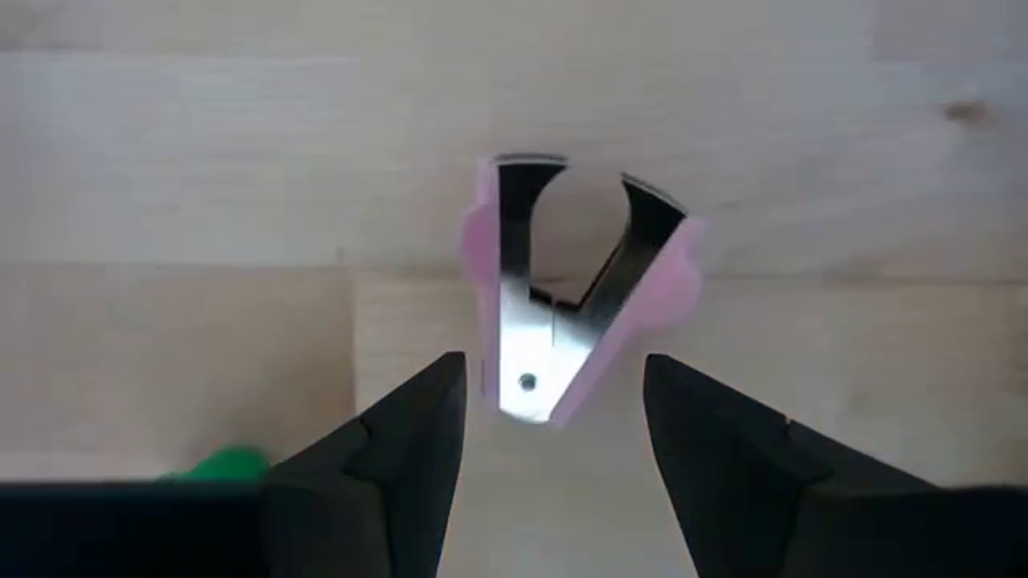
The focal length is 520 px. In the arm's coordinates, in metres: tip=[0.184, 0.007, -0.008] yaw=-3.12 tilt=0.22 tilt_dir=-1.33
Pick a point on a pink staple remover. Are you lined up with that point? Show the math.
Pink staple remover: at (537, 349)
Going straight down, the gripper lands at: (561, 373)
Offset right in the image ≈ -0.005 m
Offset up in the image ≈ 0.005 m
Image right, in the arm's axes = (cos(yaw), sin(yaw)) = (cos(-3.12), sin(-3.12)) = (-1.000, -0.022)
Image up, in the arm's axes = (-sin(yaw), cos(yaw)) = (0.022, -1.000)
Move = offset right · image right + offset up · image up = -0.005 · (-1.000, -0.022) + 0.005 · (0.022, -1.000) = (0.005, -0.005) m
Target = tip + move = (0.184, 0.007) + (0.005, -0.005) = (0.189, 0.002) m
Length of the move = √(0.005² + (-0.005)²) = 0.007 m
Lined up (within 0.02 m)? 0.007 < 0.02, so yes
